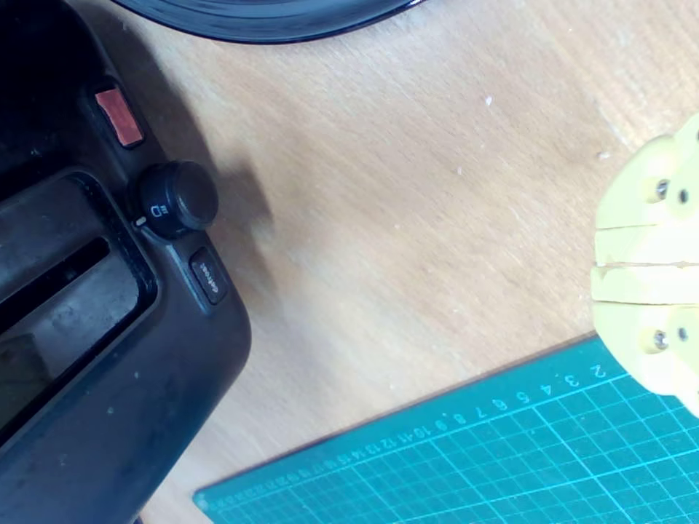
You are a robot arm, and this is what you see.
Q: Who is nearer to the camera, the dial seen at (178, 198) or the spot at pixel (294, 185)?
A: the spot at pixel (294, 185) B: the dial seen at (178, 198)
A: B
Q: How far is the spot at pixel (420, 36) from where the picture was taken?
A: 0.489 m B: 0.970 m C: 0.247 m
A: C
Q: Please report the distance between the lens and the spot at pixel (562, 340).
A: 0.296 m B: 0.182 m
A: A
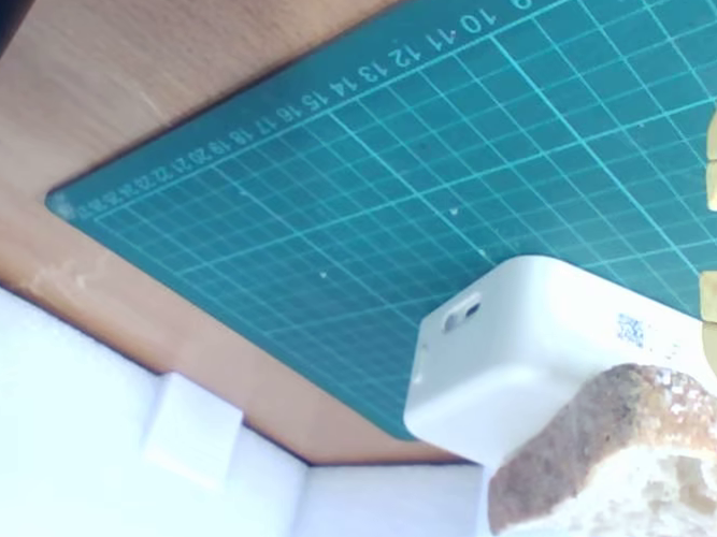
Q: Who is nearer to the camera, the spot at pixel (603, 35) or the spot at pixel (151, 512)?
A: the spot at pixel (151, 512) B: the spot at pixel (603, 35)
A: B
Q: How far is the spot at pixel (298, 252) from where the picture was taken?
A: 1.692 m B: 0.834 m C: 0.411 m
A: C
Q: Please report the distance between the lens and the spot at pixel (515, 385).
A: 0.344 m B: 0.239 m C: 0.166 m D: 0.115 m
A: A
